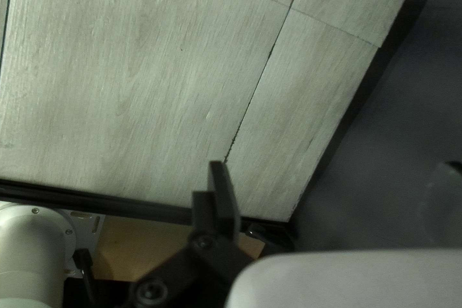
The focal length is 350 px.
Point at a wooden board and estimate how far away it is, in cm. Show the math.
Pixel: (304, 93)
Edge pixels: (251, 215), (334, 27)
Size in pixels = √((334 - 251)² + (215 - 27)²) = 206 px
Physical size ≈ 29.4 cm
Depth = focal length · physical size / size in pixels = 350 · 29.4 / 206 = 50.0 cm
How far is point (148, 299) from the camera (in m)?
0.095
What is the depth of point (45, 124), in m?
0.415
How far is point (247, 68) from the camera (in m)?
0.445
